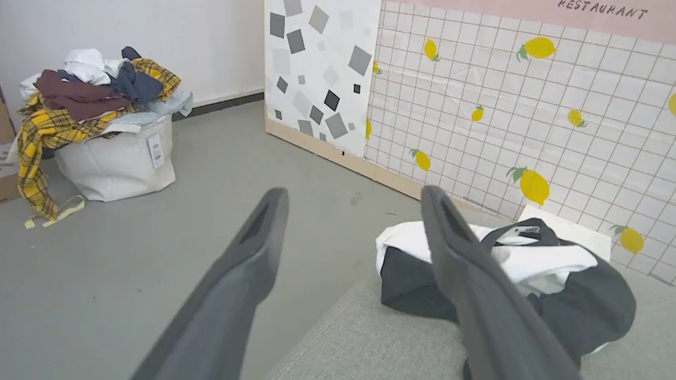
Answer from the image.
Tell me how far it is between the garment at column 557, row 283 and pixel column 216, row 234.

87.0 centimeters

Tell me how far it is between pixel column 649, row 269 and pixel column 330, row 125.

103.3 centimeters

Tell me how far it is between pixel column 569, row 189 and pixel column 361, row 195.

61.5 centimeters

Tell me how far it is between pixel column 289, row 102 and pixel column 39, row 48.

86.7 centimeters

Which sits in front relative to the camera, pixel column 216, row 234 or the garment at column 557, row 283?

The garment at column 557, row 283

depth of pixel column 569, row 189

87.1 centimeters

